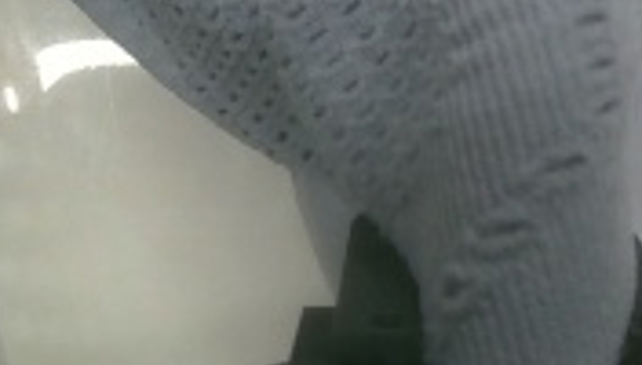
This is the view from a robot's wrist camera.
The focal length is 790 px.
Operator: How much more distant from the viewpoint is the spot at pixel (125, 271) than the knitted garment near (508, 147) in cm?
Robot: roughly 13cm
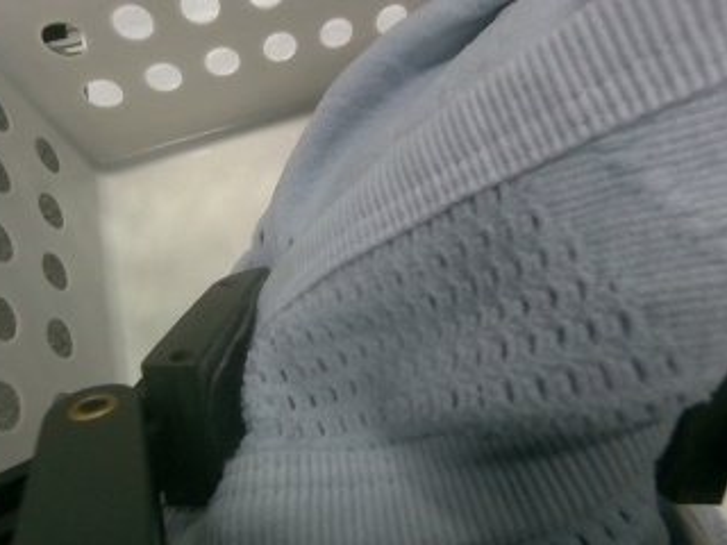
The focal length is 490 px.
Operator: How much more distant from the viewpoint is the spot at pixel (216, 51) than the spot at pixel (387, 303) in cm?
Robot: roughly 5cm
